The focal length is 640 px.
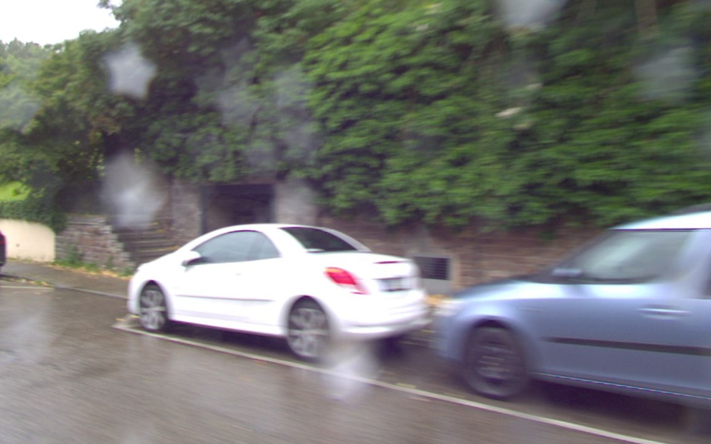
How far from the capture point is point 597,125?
8.86 metres

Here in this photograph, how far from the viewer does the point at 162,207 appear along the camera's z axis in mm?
15900

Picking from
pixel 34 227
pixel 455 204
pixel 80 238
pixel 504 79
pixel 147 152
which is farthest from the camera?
pixel 34 227

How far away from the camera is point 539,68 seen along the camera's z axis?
905 cm

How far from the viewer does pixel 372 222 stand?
38.0 ft

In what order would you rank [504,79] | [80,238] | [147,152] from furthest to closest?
1. [80,238]
2. [147,152]
3. [504,79]

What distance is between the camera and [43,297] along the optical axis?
1411cm

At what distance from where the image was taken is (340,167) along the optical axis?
11033mm

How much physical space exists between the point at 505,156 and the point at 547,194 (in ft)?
2.72

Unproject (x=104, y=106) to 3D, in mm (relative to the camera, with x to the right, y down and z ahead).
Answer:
(-5655, -2521, 13853)

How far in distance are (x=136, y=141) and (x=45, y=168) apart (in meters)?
2.68

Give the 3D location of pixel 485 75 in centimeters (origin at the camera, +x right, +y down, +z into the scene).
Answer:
(192, -215, 977)

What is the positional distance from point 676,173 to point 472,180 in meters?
2.84

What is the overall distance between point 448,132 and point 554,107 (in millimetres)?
1627

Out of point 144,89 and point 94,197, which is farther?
point 94,197

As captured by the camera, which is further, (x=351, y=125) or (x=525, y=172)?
(x=351, y=125)

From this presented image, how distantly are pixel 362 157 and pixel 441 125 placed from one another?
151 cm

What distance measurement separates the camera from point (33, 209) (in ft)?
55.1

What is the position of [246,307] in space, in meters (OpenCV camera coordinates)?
(-1.18, 0.89, 6.83)

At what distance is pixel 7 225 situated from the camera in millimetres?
17995

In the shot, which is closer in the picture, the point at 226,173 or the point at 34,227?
the point at 226,173

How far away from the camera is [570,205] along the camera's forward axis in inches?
368

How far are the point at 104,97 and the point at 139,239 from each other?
12.4 ft
